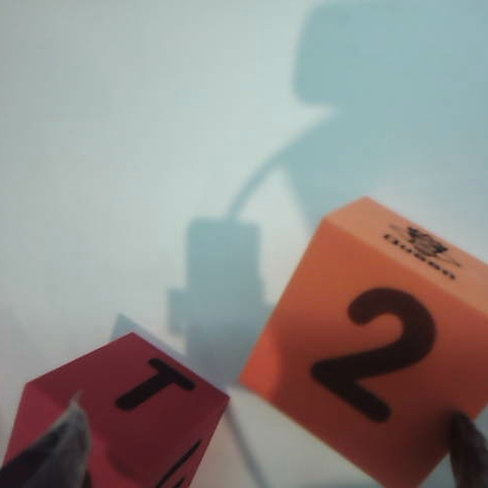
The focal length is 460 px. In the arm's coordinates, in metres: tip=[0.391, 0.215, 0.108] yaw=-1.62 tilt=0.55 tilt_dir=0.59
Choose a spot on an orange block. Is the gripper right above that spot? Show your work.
Orange block: pixel (386, 345)
Spot straight below the gripper: (307, 381)
Error right in the picture ≈ 0.020 m
Error up in the picture ≈ 0.012 m
Picture right, in the arm's axes = (cos(yaw), sin(yaw)) = (cos(-1.62), sin(-1.62)) = (-0.049, -0.999)
Picture up, in the arm's axes = (-sin(yaw), cos(yaw)) = (0.999, -0.049)
Move = error right · picture right + error up · picture up = 0.020 · (-0.049, -0.999) + 0.012 · (0.999, -0.049) = (0.011, -0.021) m
Target = tip + move = (0.391, 0.215) + (0.011, -0.021) = (0.402, 0.194) m
Distance to move = √(0.011² + (-0.021)²) = 0.024 m
Lined up (within 0.02 m)? 0.024 ≥ 0.02, so no
